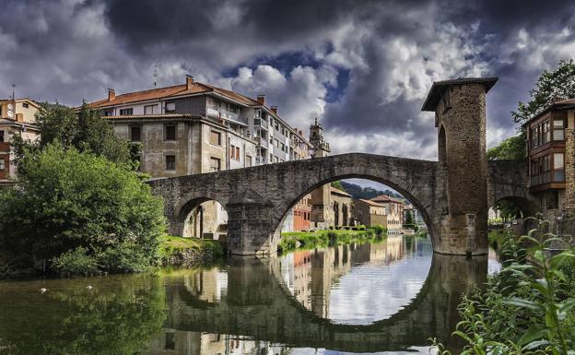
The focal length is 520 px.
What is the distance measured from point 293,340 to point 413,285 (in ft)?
32.7

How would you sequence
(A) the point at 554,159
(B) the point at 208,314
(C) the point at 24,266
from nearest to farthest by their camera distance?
(B) the point at 208,314
(C) the point at 24,266
(A) the point at 554,159

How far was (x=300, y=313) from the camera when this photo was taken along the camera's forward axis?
1397 centimetres

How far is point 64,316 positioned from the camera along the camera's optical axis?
41.4 feet

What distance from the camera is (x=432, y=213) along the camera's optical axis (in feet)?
102

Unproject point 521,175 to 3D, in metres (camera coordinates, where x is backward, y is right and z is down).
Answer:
(-32.28, 14.45, -0.11)

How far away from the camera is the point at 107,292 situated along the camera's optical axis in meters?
16.7

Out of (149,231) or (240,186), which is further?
(240,186)

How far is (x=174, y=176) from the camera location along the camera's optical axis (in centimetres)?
3797

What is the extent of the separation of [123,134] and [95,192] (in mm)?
19112

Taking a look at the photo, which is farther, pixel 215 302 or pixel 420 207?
pixel 420 207

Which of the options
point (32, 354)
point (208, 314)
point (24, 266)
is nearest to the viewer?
point (32, 354)

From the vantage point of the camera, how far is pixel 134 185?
23.2m

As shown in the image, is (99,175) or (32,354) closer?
(32,354)

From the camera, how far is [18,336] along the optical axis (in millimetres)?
10391

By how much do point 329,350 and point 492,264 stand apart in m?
19.5

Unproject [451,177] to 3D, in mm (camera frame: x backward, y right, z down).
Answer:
(-30703, 9620, 0)

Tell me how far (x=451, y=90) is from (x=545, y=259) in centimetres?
3011

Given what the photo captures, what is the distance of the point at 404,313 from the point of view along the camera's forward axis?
45.3 feet

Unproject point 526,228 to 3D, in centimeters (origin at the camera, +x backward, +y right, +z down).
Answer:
(-3462, 1586, 336)

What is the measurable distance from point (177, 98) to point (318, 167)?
66.4 ft

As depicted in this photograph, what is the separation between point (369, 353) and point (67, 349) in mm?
5690

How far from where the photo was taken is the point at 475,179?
30203mm
